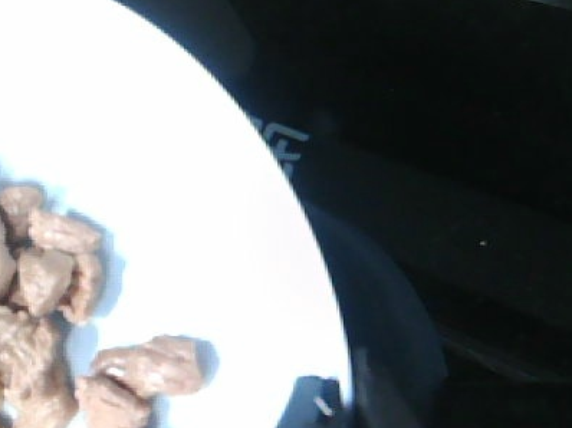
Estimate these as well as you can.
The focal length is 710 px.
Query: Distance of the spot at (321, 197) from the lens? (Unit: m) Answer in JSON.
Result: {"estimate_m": 0.203}
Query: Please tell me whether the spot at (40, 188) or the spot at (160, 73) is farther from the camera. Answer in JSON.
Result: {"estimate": "spot at (40, 188)"}
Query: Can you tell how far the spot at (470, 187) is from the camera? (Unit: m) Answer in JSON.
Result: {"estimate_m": 0.191}
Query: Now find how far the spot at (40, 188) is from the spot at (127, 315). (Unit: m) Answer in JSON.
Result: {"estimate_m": 0.032}
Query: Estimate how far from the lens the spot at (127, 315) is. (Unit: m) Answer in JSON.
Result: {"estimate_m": 0.144}
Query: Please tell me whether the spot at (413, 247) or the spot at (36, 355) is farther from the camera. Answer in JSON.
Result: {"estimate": "spot at (413, 247)"}
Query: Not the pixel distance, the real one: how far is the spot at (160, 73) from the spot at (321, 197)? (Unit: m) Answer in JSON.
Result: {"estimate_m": 0.090}
